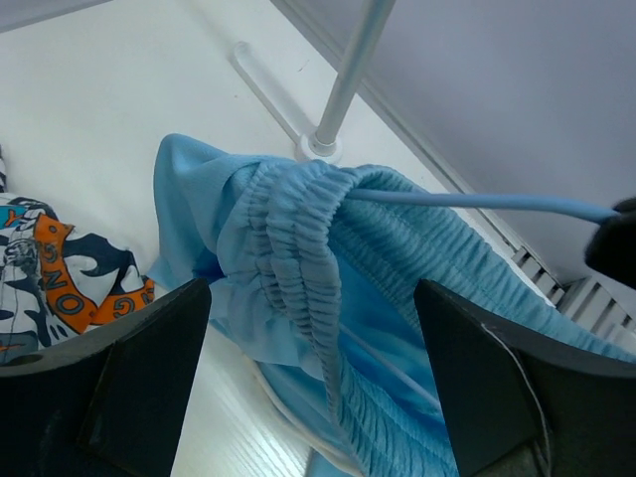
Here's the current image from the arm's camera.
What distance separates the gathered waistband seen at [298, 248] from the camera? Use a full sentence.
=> From where the picture was taken, the gathered waistband seen at [298, 248] is about 135 millimetres away.
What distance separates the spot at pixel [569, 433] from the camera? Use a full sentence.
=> From where the picture was taken, the spot at pixel [569, 433] is about 63 millimetres away.
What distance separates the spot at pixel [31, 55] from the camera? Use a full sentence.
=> From where the picture was taken, the spot at pixel [31, 55] is about 462 millimetres away.
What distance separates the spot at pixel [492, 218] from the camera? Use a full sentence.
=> From where the picture was taken, the spot at pixel [492, 218] is about 573 millimetres away.
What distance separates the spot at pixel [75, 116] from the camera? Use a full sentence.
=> From where the picture was taken, the spot at pixel [75, 116] is about 448 millimetres away.
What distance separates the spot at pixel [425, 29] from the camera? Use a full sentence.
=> From where the picture was taken, the spot at pixel [425, 29] is about 523 millimetres away.
